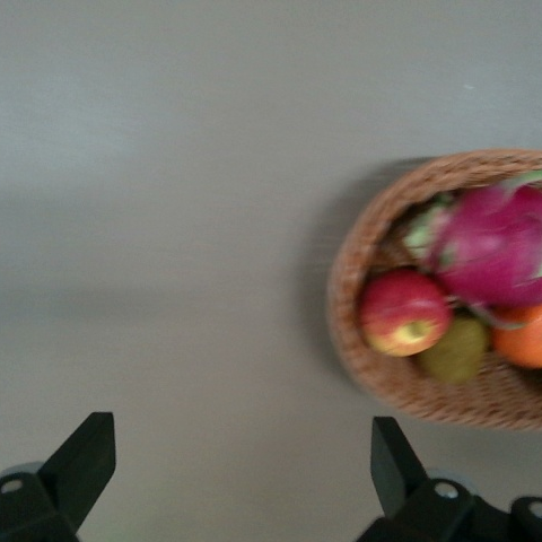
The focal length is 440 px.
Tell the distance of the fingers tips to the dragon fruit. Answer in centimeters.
The gap is 25.9cm.
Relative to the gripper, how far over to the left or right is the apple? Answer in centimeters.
Something like 12.0cm to the right.
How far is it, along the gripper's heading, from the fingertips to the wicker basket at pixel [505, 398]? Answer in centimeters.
24.4cm more.
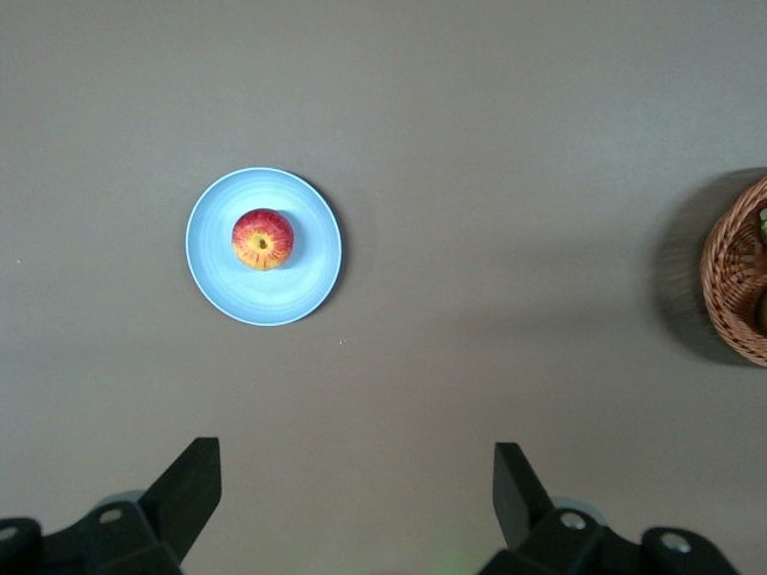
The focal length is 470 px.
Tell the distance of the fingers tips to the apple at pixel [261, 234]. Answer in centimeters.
The gap is 41.4cm.
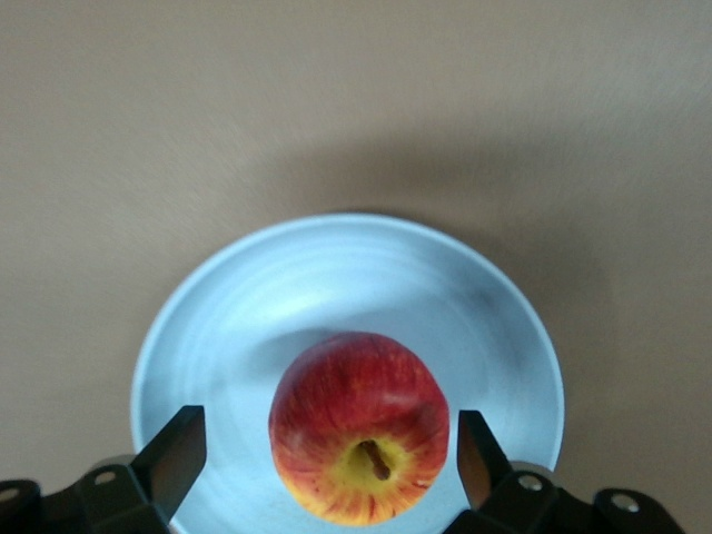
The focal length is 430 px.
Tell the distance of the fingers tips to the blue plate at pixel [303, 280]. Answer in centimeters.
The gap is 7.1cm.
